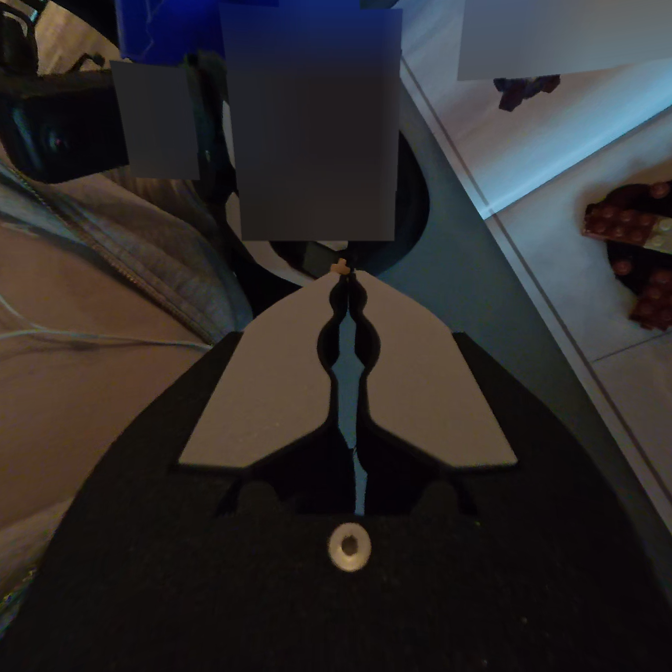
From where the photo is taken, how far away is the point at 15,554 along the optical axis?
0.484ft

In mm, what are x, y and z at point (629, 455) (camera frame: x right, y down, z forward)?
(147, 58, 176)

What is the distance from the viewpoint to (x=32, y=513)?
0.525ft

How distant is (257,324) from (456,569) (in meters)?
0.071

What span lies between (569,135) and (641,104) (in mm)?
33

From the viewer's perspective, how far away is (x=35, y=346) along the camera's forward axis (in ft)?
0.604

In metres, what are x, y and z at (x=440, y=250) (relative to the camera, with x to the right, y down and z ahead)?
(0.071, -0.060, 0.232)

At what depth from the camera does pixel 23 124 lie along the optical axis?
0.153 metres

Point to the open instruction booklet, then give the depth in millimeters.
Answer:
(547, 154), 189 millimeters

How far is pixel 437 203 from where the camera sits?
0.763ft

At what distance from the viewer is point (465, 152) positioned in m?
0.214

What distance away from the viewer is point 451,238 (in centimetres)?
22.7

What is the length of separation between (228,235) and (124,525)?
0.180 metres

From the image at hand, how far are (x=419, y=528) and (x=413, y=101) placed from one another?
280 millimetres

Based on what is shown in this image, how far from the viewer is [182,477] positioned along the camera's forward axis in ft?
0.217
